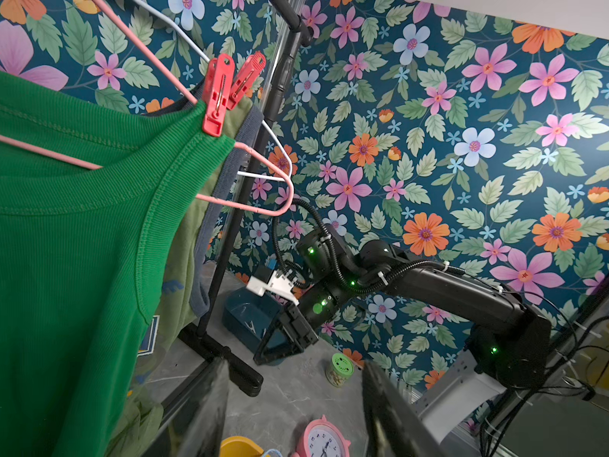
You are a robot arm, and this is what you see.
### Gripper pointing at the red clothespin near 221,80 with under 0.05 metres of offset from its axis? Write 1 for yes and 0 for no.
0

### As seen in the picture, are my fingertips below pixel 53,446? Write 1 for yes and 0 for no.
0

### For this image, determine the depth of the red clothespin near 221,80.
0.18 metres

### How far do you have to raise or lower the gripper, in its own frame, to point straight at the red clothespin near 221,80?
up: 0.10 metres

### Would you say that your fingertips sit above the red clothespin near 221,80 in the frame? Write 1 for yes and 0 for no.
0

